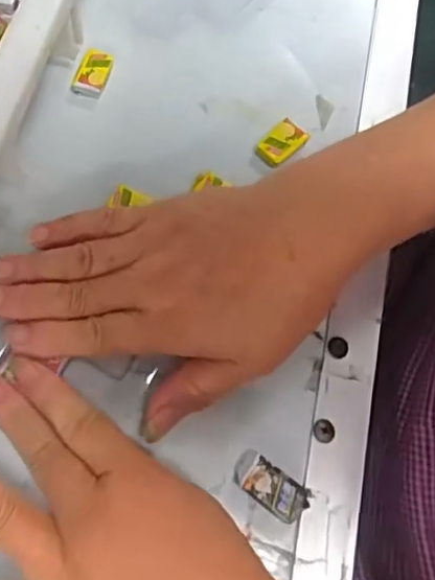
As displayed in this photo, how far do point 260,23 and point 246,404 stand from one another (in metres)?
0.22

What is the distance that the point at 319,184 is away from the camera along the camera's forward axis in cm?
27.5

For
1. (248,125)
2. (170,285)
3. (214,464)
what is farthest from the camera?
(248,125)

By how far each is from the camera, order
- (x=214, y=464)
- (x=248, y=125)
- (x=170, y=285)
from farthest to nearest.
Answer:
1. (x=248, y=125)
2. (x=214, y=464)
3. (x=170, y=285)

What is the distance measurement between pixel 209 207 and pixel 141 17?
14.2cm

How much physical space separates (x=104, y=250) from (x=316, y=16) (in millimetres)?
209

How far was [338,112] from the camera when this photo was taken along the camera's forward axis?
13.47 inches

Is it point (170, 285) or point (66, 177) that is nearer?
point (170, 285)

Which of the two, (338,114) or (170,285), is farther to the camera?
(338,114)

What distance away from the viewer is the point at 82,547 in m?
0.23

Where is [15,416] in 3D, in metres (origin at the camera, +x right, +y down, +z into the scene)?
(-0.089, 0.054, 0.269)

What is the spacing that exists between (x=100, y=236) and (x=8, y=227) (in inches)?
2.40

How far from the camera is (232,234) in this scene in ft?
0.90

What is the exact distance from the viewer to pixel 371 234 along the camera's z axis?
0.28 metres

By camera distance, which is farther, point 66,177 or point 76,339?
point 66,177

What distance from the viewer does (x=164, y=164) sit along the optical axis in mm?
330

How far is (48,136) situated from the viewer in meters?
0.32

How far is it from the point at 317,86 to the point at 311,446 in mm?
193

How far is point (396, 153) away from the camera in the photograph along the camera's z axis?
0.911 ft

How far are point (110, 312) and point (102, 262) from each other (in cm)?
2.3

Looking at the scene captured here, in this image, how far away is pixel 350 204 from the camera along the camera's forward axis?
0.27 m

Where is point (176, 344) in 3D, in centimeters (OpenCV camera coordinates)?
(-1.9, 2.2, 27.6)

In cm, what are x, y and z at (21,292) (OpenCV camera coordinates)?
(-9.3, 0.1, 28.3)
